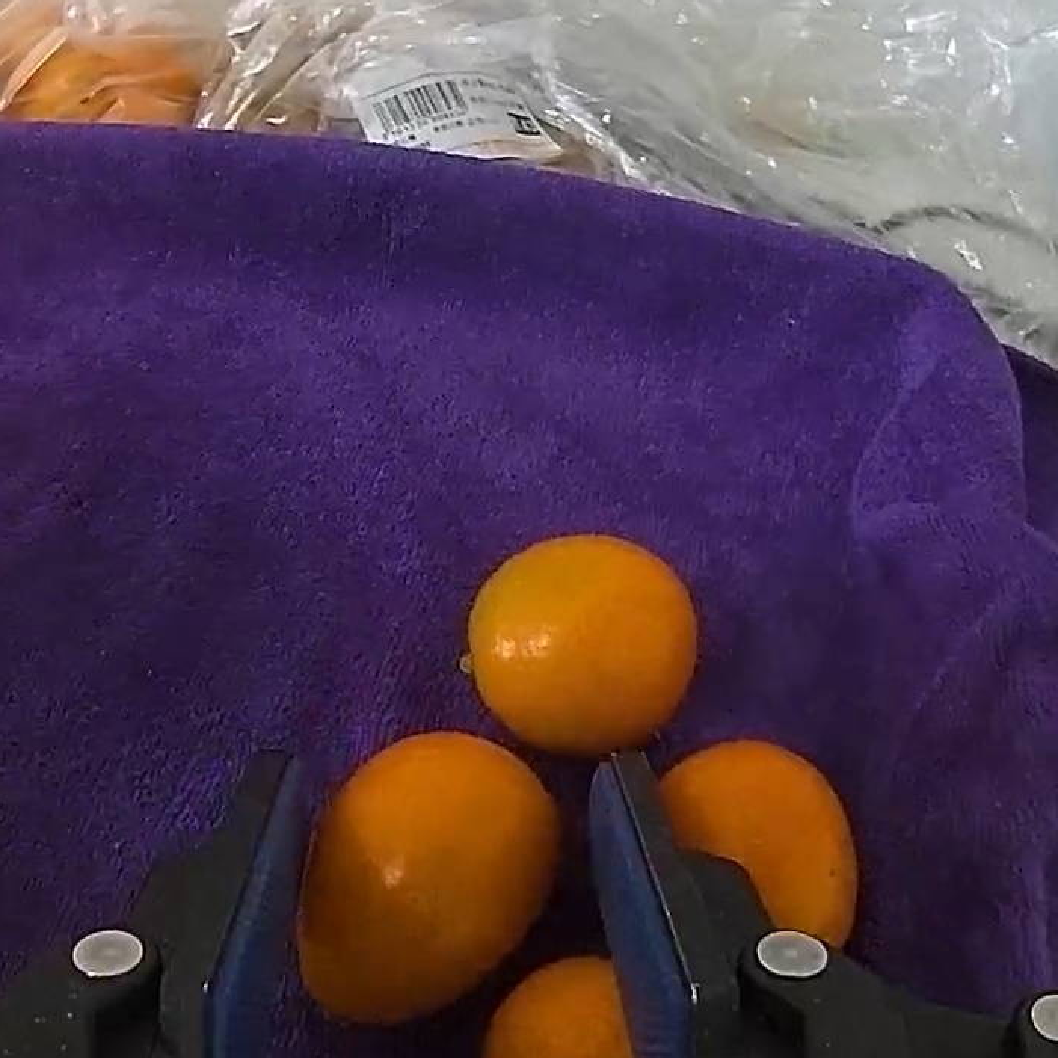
the kumquats real width: 3 cm
the kumquats depth estimate: 13 cm
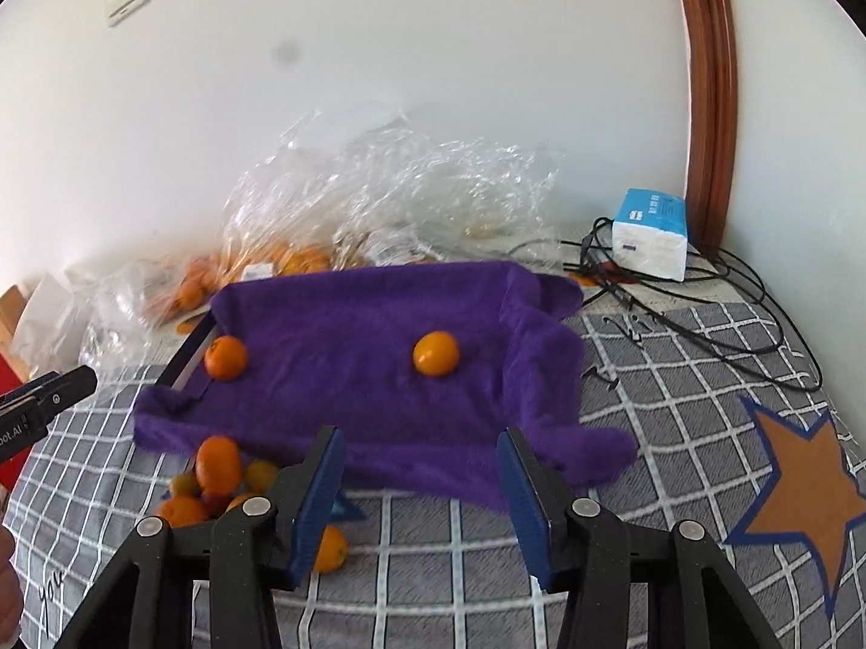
the small fruit real width: 4 cm
the tissue pack depth estimate: 33 cm
